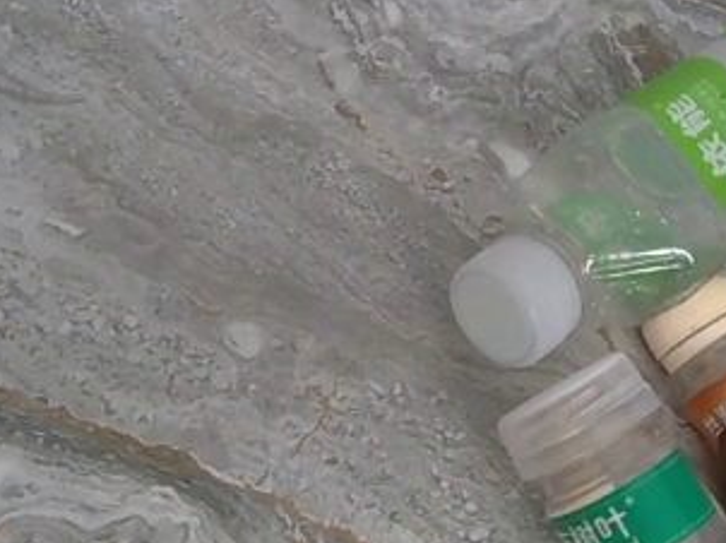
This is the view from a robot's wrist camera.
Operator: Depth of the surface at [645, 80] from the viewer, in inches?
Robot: 13.7 in
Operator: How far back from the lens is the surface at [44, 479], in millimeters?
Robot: 221 mm
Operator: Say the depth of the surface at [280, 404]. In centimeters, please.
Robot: 24.8 cm
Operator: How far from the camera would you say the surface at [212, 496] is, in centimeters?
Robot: 23.2 cm
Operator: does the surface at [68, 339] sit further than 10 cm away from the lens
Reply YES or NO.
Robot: YES
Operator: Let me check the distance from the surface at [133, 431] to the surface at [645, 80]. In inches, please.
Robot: 8.9 in
